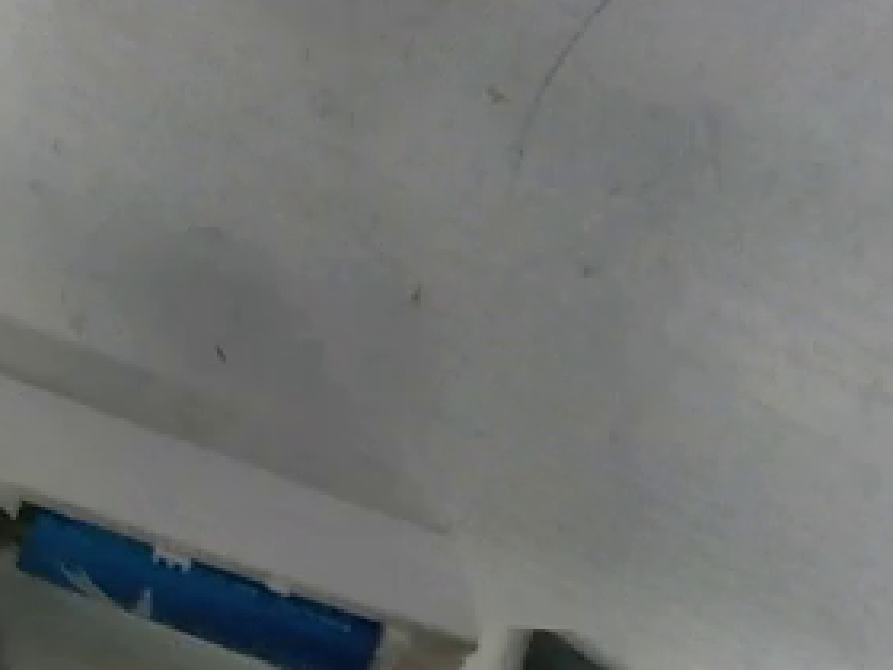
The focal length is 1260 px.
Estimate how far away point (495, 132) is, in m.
0.136
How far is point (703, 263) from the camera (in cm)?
14.4
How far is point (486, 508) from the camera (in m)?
0.164
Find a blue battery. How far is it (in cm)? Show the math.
Pixel: (301, 636)
Edges: (22, 534), (370, 661)
Span in pixels = sqrt((370 - 22)^2 + (661 - 534)^2) = 370 px
Actual span: about 4.3 cm
Distance = focal length * actual span / span in pixels = 1260 * 4.3 / 370 = 14.6 cm
